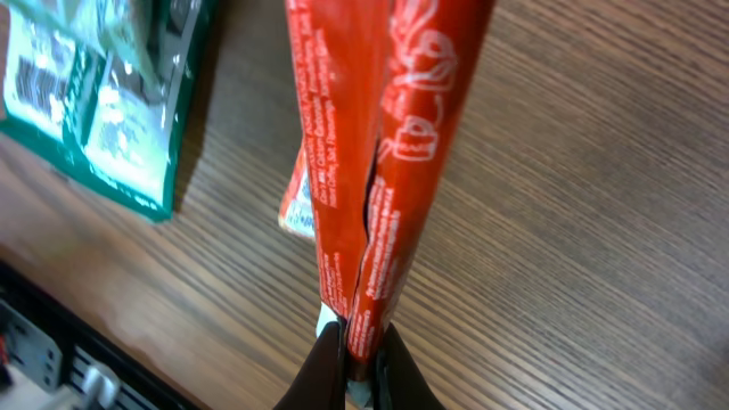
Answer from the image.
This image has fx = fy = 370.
Prompt: 10 centimetres — is the spot at pixel (x=566, y=43) closer than that to the camera? Reply YES or NO.
Response: NO

Prompt: Estimate the distance that separates the spot at pixel (x=521, y=150) and the spot at pixel (x=704, y=187). Measure in centimeters.
Response: About 7.3 centimetres

Prompt: The spot at pixel (x=62, y=27) is how far from the camera (centimeters)?
Response: About 18.8 centimetres

Prompt: how far away is the spot at pixel (x=521, y=150) from the camera in this shot
Measure in centimeters.
Response: About 16.9 centimetres

Prompt: How much more remote from the camera is the spot at pixel (x=193, y=181) than the spot at pixel (x=493, y=70) (centimeters)?
Response: About 7.4 centimetres

Prompt: Measure the spot at pixel (x=193, y=181) to the spot at pixel (x=566, y=43), straight line. Measure in centimeters.
Response: About 21.8 centimetres

